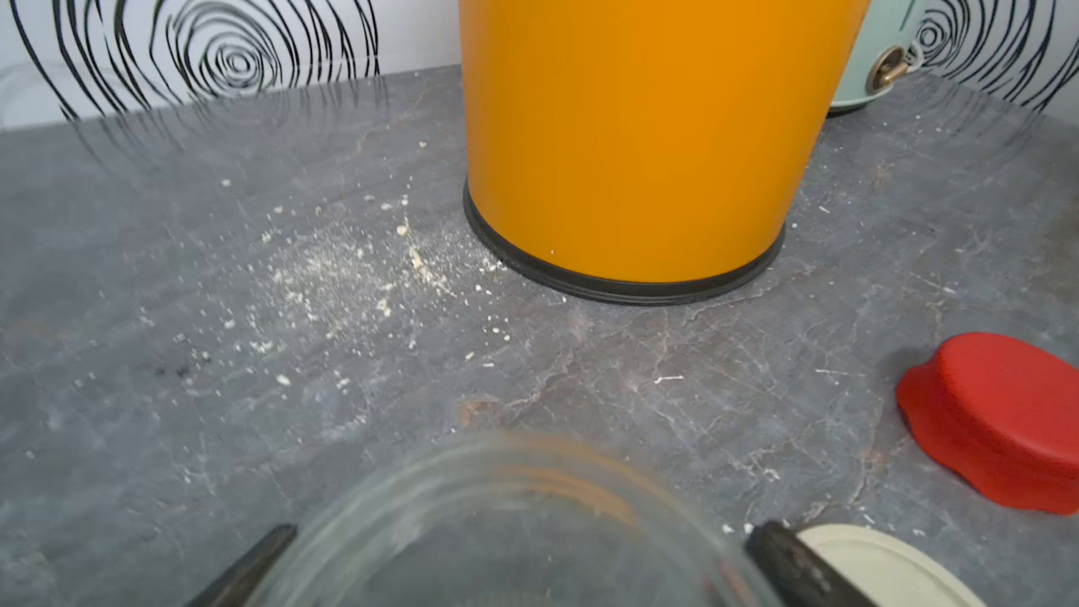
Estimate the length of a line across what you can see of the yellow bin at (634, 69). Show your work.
Actual size ≈ 19.0 cm
Opposite edges: (463, 69), (842, 69)
Size in pixels = 842 - 463 = 379 px
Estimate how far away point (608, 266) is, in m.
0.272
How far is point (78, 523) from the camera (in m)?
0.189
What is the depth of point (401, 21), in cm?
56.0
